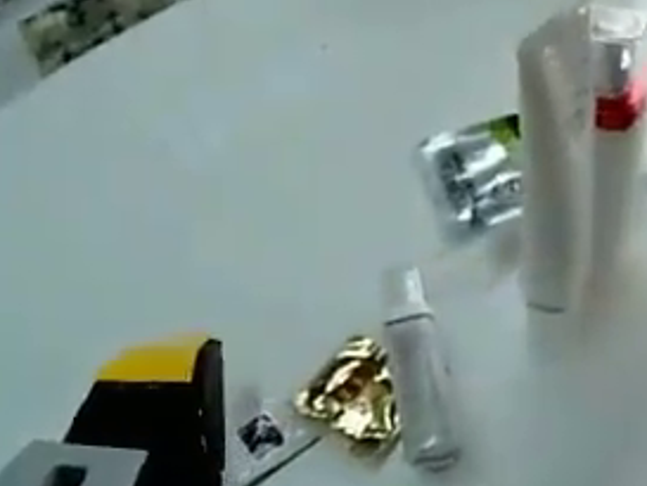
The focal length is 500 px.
Q1. how much behind the spot at (74, 273) is the spot at (280, 39)
I need it in millimeters. Tell me briefly.
A1. Around 243 mm, I think.

Q2. Estimate the distance between the camera and the spot at (501, 328). I need it in millimeters. Tell me briefly.
A2. Close to 279 mm.

Q3. How far off is the spot at (79, 416) from the spot at (74, 273), in millimeters? Tell me briefly.
A3. Looks like 379 mm.

Q4. What is the depth value of the spot at (501, 226), in millimeters? Tell me briefly.
A4. That's 326 mm.

Q5. Order the spot at (342, 36) and the spot at (446, 96) by distance to the camera: which is closest? Tell me briefly.
A5. The spot at (446, 96) is closer to the camera.

Q6. Camera distance of the spot at (79, 416), in millimeters? Tell me briefly.
A6. Somewhere near 90 mm.

Q7. Length of the straight line joining the spot at (501, 226) and the spot at (342, 36), in millimeters? Tell me briefly.
A7. Around 403 mm.

